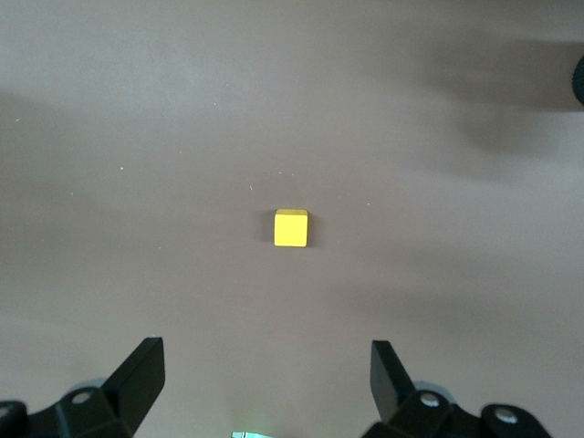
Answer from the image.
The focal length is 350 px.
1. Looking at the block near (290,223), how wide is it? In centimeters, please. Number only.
4.9
